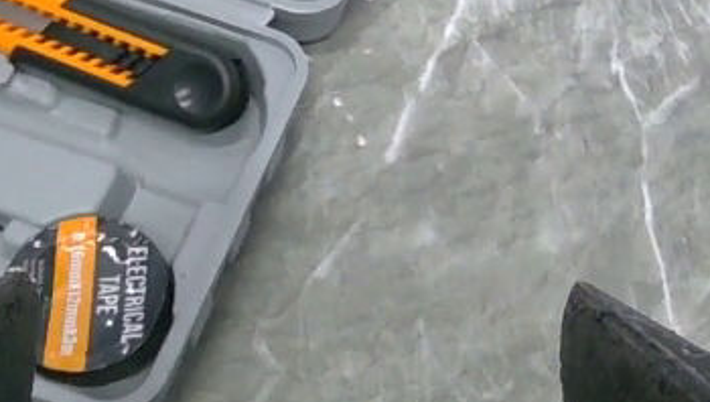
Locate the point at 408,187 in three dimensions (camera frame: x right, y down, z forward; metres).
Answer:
(0.016, -0.004, 0.263)

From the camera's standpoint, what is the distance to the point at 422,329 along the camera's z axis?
0.794 feet

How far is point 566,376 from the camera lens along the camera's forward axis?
0.478ft

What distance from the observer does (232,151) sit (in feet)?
0.84

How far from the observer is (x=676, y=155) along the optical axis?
0.904 ft

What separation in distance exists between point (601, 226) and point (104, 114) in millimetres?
151

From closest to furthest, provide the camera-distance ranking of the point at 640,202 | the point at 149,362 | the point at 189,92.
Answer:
1. the point at 149,362
2. the point at 189,92
3. the point at 640,202

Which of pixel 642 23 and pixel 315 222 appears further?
pixel 642 23

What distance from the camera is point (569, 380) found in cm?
14.4

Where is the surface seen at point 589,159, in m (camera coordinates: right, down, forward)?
(0.072, -0.013, 0.273)

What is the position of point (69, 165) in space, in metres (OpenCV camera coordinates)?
(-0.078, -0.010, 0.238)

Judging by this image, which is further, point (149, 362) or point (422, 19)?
point (422, 19)

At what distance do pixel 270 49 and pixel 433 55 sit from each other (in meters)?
0.06

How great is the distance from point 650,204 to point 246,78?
12.7 cm

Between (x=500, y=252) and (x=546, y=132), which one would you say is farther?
(x=546, y=132)

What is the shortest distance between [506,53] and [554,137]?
0.03 metres

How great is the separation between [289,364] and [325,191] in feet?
0.18

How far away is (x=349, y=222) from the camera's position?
256 millimetres

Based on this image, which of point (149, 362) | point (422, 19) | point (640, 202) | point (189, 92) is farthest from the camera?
point (422, 19)

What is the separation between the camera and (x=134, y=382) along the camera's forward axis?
0.709 ft

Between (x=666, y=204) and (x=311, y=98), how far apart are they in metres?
0.11

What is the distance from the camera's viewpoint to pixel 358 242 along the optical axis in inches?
9.96

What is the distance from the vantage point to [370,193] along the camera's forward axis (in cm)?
26.1
